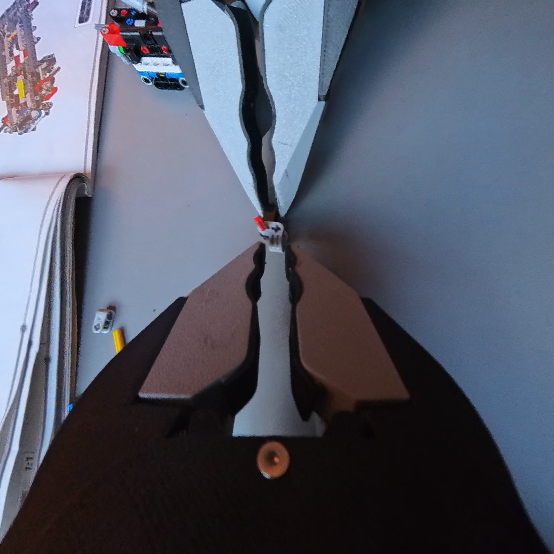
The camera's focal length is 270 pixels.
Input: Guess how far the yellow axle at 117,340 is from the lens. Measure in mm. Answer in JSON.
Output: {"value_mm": 173}
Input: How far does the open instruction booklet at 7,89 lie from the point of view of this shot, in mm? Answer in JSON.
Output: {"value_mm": 229}
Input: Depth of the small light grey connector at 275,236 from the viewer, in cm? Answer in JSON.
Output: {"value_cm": 16}
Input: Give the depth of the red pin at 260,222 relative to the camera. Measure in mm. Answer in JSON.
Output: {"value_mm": 148}
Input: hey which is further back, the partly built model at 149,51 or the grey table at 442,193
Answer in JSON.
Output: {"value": "partly built model"}
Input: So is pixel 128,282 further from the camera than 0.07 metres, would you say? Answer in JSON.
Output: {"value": true}
